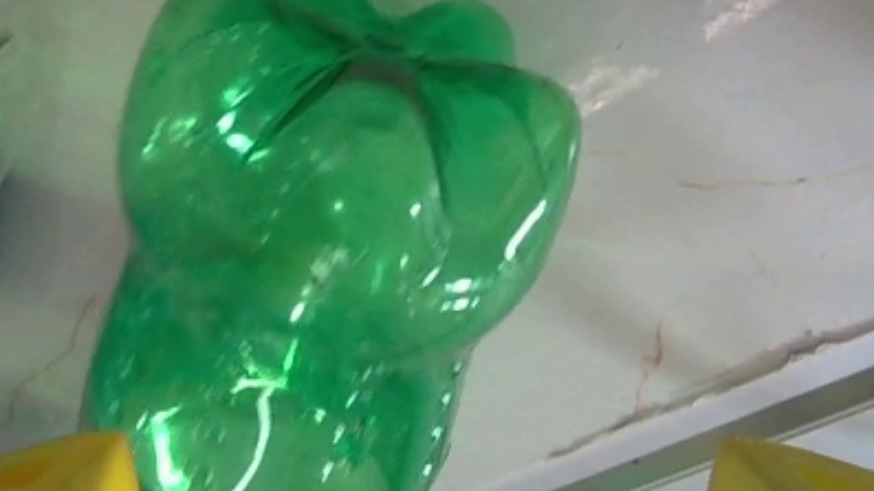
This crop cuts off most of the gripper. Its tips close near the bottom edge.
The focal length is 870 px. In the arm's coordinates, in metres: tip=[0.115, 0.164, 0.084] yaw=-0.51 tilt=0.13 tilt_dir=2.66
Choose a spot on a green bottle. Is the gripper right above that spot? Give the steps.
Green bottle: at (340, 238)
Going straight down, the gripper lands at: (445, 349)
Gap right in the image ~ -0.013 m
Gap up in the image ~ 0.017 m
Image right, in the arm's axes = (cos(yaw), sin(yaw)) = (cos(-0.51), sin(-0.51)) = (0.873, -0.488)
Image up, in the arm's axes = (-sin(yaw), cos(yaw)) = (0.488, 0.873)
Move = gap right * image right + gap up * image up = -0.013 * (0.873, -0.488) + 0.017 * (0.488, 0.873) = (-0.003, 0.021) m
Target = tip + move = (0.115, 0.164) + (-0.003, 0.021) = (0.112, 0.185) m
Distance to move = sqrt((-0.003)**2 + 0.021**2) = 0.021 m
Lined up (within 0.02 m)? 0.021 >= 0.02, so no
